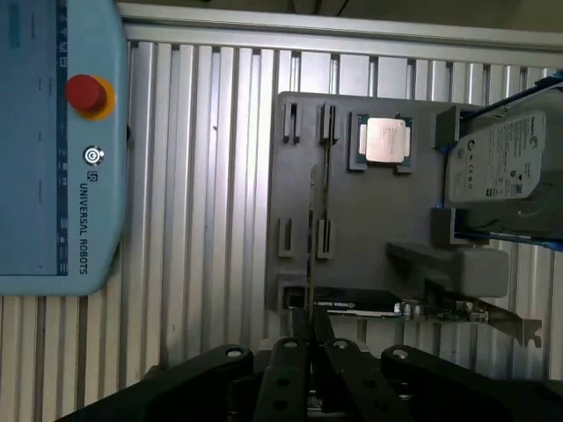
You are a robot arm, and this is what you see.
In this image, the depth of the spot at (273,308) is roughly 34.6 centimeters.
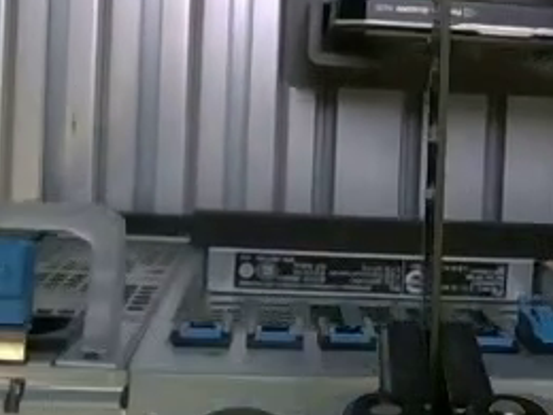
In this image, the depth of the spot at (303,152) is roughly 38.0 centimeters.
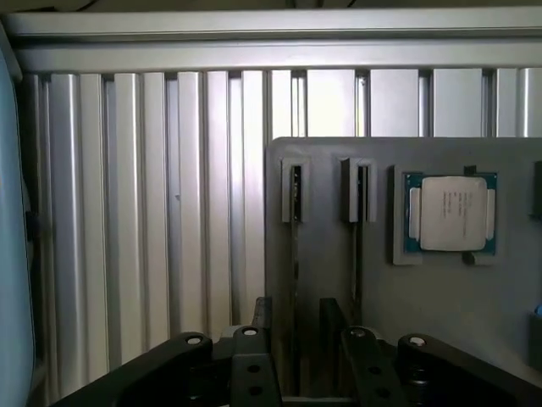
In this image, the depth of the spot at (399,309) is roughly 20.3 centimeters.
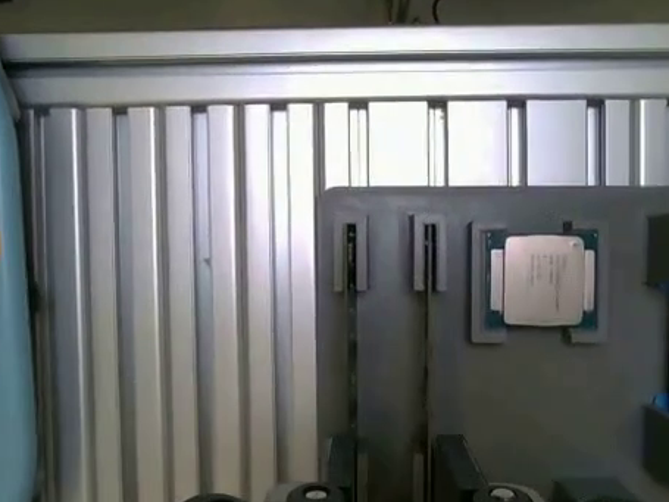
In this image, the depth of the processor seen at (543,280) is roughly 26.7 centimeters.
